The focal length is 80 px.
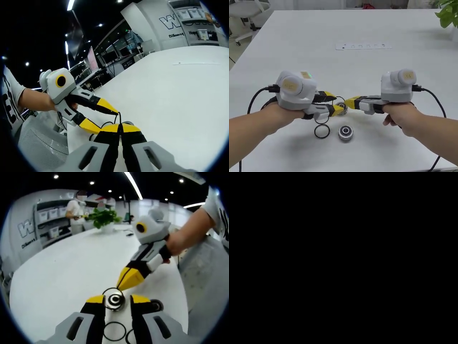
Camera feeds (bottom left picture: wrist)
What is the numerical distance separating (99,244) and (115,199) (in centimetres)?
535.9

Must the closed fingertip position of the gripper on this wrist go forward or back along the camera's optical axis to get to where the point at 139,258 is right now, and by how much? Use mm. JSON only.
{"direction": "forward", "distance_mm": 49}

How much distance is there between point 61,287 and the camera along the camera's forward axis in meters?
0.181

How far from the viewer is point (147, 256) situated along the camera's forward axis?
0.441ft

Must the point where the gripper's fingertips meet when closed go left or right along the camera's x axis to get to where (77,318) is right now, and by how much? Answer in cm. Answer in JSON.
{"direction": "left", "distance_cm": 3.9}

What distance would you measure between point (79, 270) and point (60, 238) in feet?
8.037

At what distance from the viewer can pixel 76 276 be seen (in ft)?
0.751

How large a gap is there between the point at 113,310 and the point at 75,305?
0.299ft

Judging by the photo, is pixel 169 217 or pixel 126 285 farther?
pixel 169 217

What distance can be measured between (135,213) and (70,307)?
214.58 inches

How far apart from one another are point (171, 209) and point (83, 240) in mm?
5512

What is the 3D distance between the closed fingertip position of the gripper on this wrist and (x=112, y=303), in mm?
35

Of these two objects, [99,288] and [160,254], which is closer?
[160,254]

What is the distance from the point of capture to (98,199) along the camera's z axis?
2726 millimetres

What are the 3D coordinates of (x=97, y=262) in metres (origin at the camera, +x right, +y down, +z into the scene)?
(-0.077, 0.010, 0.302)

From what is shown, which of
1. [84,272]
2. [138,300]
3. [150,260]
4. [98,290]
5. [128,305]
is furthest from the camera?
[84,272]

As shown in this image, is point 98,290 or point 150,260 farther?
point 98,290

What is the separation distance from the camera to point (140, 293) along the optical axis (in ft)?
0.563

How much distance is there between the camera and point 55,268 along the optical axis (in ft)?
0.876

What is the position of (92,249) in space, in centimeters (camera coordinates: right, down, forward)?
(-13.7, -5.7, 41.9)

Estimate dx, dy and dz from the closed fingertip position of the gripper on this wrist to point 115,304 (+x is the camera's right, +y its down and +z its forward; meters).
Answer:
(-0.005, 0.029, 0.016)

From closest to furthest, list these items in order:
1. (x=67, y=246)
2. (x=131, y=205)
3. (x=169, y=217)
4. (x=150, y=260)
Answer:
(x=150, y=260)
(x=67, y=246)
(x=169, y=217)
(x=131, y=205)

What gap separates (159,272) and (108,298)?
0.192 metres

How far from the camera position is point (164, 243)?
0.127m

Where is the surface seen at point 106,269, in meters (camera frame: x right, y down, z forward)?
(-0.035, 0.033, 0.259)

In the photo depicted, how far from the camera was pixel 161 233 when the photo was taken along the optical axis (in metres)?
0.131

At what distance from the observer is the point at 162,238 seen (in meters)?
0.137
